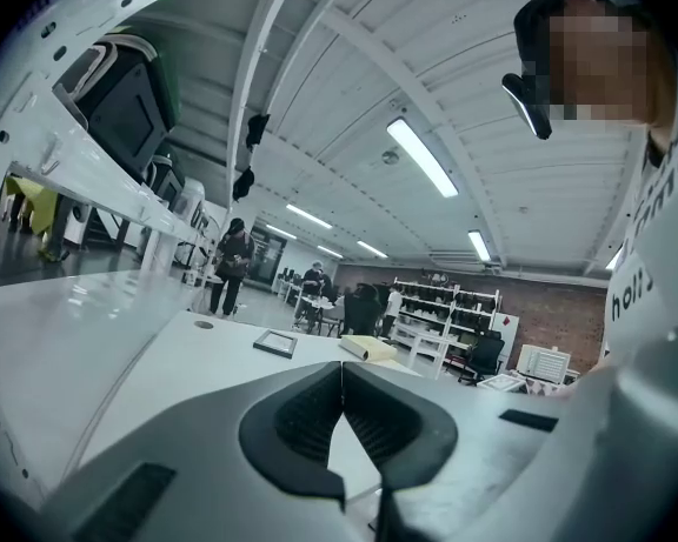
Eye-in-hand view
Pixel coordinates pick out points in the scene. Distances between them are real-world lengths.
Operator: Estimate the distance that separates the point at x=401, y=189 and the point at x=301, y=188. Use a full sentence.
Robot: Going straight from the point at x=401, y=189 to the point at x=301, y=188 covers 1.99m.
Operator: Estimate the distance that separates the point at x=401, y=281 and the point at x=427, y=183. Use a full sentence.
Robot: Going straight from the point at x=401, y=281 to the point at x=427, y=183 covers 2.90m.
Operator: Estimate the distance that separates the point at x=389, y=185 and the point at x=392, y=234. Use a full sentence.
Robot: Going straight from the point at x=389, y=185 to the point at x=392, y=234 covers 1.75m.
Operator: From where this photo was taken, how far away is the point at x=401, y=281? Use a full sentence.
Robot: The depth of the point at x=401, y=281 is 4.71m.
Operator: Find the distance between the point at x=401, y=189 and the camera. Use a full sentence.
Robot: Seen from the camera, the point at x=401, y=189 lies at a depth of 2.67m.
